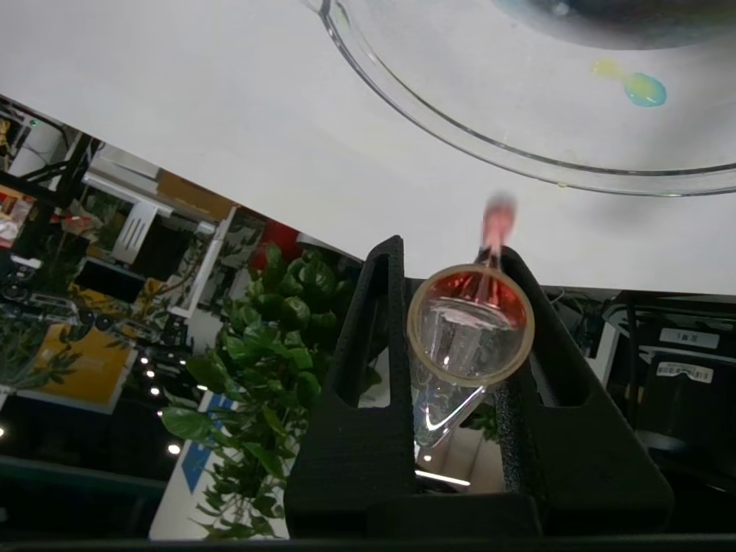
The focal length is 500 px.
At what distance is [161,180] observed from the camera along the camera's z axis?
7.623 feet

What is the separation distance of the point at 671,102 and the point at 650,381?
300mm

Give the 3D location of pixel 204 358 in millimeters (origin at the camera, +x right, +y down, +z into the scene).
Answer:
(-807, 409, 2527)

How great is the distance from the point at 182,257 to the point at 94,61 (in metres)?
2.68

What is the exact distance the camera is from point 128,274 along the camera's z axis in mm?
2632

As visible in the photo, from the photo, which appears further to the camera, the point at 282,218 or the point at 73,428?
the point at 73,428

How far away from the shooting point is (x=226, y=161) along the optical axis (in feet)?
1.19

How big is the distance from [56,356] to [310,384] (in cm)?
229.3

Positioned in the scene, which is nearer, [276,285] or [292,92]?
[292,92]

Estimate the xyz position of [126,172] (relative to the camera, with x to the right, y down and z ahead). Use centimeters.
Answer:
(-116.5, -50.1, 247.6)

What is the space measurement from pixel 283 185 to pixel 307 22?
0.681ft

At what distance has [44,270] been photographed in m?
2.67

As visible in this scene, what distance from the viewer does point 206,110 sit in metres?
0.28

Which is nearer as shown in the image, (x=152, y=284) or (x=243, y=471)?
(x=243, y=471)

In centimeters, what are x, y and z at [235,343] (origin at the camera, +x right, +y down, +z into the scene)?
(-59.7, 30.5, 230.9)

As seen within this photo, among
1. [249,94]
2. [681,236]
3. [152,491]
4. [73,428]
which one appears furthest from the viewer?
[152,491]

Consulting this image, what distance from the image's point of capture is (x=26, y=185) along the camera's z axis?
5.958 ft

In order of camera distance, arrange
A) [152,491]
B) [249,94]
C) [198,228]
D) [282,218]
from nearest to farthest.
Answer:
[249,94]
[282,218]
[198,228]
[152,491]

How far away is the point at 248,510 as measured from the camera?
7.675 feet

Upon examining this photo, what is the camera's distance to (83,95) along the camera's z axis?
337mm

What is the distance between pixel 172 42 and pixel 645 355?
36.2cm

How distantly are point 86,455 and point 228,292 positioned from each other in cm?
165.8

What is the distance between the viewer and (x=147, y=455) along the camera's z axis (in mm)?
4143
